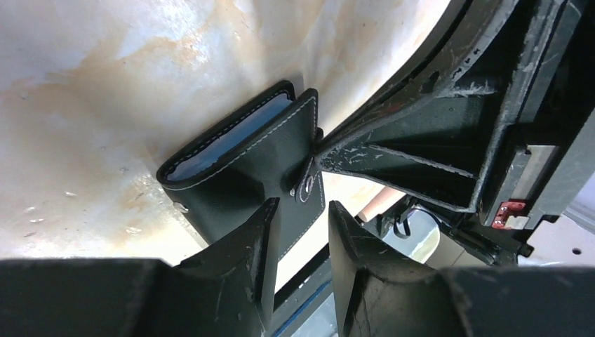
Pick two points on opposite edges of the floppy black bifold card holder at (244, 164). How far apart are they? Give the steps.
Physical size ≈ 7.2 cm
Edge pixels: (195, 227), (315, 145)
Apparent size = √((315 - 195)² + (227 - 145)²) = 145 px
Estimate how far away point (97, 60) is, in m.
0.09
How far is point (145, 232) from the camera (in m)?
0.13
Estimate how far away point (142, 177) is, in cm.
11.7
